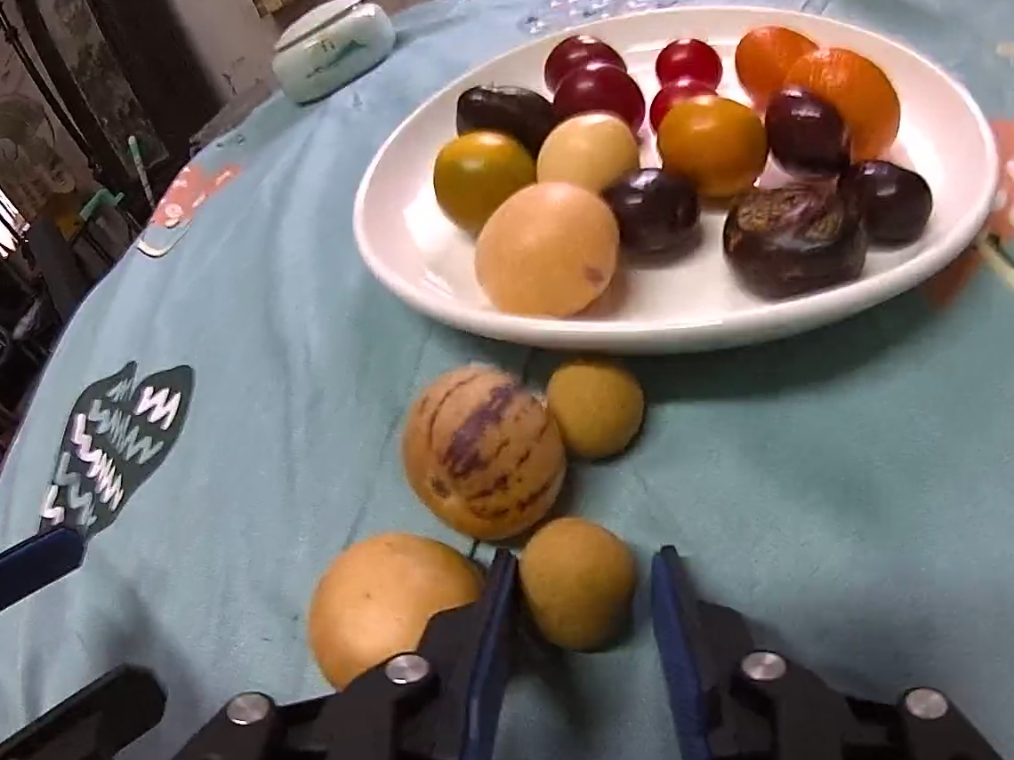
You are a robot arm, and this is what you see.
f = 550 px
If the large plain yellow-orange fruit at (382,607) and the small tan fruit at (595,409) got mixed up and traded places, where would the small tan fruit at (595,409) sit relative to the large plain yellow-orange fruit at (382,607) afterward, left or right?
left
If your gaze crosses the photo side to side and lands on the large plain yellow-orange fruit at (382,607) earlier than the small tan fruit at (595,409), which edge is it heading toward, left or right?
right
Sorting the small tan fruit at (595,409) and the large plain yellow-orange fruit at (382,607) by pixel row counted from the top, smallest first, which ends up first in the list: the small tan fruit at (595,409) or the large plain yellow-orange fruit at (382,607)?
the small tan fruit
